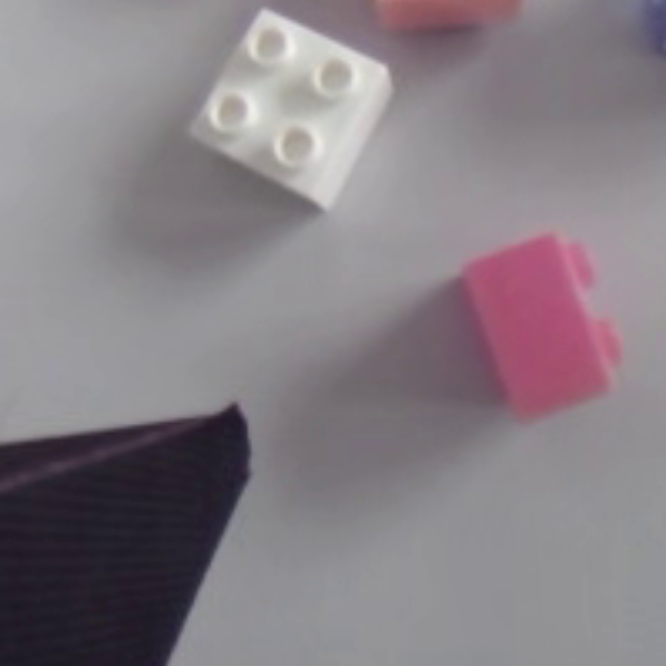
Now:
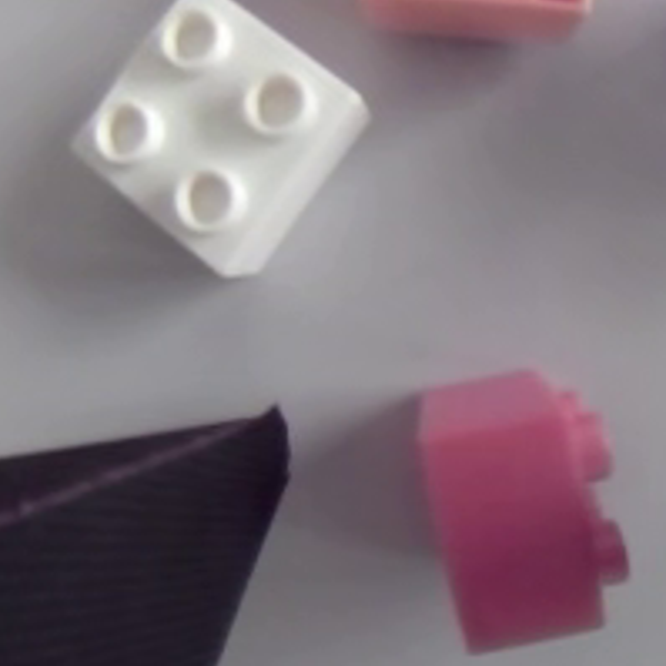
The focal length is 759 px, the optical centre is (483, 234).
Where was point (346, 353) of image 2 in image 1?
[401, 253]
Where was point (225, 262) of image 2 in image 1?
[313, 190]
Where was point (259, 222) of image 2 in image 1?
[332, 159]
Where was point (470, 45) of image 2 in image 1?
[453, 31]
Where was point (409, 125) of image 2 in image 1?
[421, 90]
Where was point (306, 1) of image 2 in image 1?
[335, 19]
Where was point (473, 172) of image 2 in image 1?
[470, 115]
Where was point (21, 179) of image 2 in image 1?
[139, 174]
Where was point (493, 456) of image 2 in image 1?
[513, 267]
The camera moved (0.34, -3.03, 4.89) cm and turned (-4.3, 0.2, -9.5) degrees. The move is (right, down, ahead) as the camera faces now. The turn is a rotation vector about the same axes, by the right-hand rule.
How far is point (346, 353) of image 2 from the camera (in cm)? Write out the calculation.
Same point in image 1: (401, 253)
Lens distortion: small
Without the rotation = (401, 253) rotated by (4.3, -0.2, 9.5) degrees = (401, 182)
Parallax in y = 182 - 353 = -171 px
Pixels from centre = 182 - 234 = -52 px
Depth = (focal length * move down - pixels from centre * move ahead) / parallax = (759 * (-3.03) - (-52) * 4.89) / (-171) = (-2299.77 - (-254.28)) / (-171) = -2045.49 / (-171) = 12.0 cm
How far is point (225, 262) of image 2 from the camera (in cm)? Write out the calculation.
Same point in image 1: (313, 190)
Lens distortion: too large to triangulate
Estimated depth: about 10.0 cm
